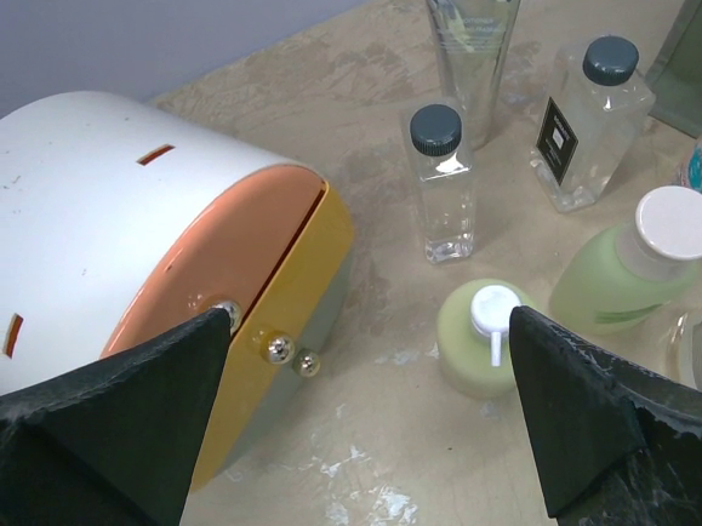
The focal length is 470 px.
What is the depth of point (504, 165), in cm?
50.9
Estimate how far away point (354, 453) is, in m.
0.414
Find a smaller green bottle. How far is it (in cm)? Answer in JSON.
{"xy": [637, 266], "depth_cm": 29.9}
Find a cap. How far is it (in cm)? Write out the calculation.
Location: (610, 62)
Edge pixels: (586, 52), (635, 70)
Span in the image = sqrt((635 - 586)**2 + (70 - 52)**2) = 52 px
Real span ~ 3.6 cm
Depth = focal length * real span / span in the image = 470 * 3.6 / 52 = 32.5 cm
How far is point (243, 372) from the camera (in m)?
0.305
